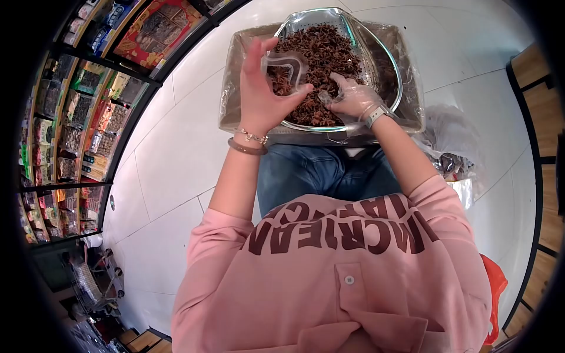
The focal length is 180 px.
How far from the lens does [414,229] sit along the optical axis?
0.201 metres

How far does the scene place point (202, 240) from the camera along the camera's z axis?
0.240 m

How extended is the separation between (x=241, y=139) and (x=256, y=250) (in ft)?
0.511

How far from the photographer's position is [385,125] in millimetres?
288

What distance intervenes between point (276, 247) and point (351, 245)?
0.304 ft

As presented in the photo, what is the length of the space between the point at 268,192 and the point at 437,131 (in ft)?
1.970

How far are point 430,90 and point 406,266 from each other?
78.9cm

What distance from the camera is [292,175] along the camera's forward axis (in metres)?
0.520

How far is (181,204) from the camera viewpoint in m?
0.883

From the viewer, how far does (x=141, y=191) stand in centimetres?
97.9

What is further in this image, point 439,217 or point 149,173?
point 149,173

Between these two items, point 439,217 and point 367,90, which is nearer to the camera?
point 439,217

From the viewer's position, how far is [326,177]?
572 millimetres

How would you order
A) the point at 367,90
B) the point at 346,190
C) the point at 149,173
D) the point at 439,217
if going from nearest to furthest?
the point at 439,217
the point at 367,90
the point at 346,190
the point at 149,173

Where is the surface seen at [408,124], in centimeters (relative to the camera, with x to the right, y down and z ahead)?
(29.3, -13.0, 38.7)

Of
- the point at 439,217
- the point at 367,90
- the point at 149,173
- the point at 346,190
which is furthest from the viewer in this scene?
the point at 149,173

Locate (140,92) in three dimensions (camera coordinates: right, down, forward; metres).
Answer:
(-1.056, -0.566, 0.805)

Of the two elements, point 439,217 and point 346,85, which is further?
point 346,85

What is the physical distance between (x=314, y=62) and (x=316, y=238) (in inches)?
16.24

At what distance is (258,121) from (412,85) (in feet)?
1.290

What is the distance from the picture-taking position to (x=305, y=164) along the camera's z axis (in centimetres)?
54.0

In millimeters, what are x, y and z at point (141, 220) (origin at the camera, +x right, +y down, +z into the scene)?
(-1144, 341, 970)

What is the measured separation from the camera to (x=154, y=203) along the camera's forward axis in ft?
3.071
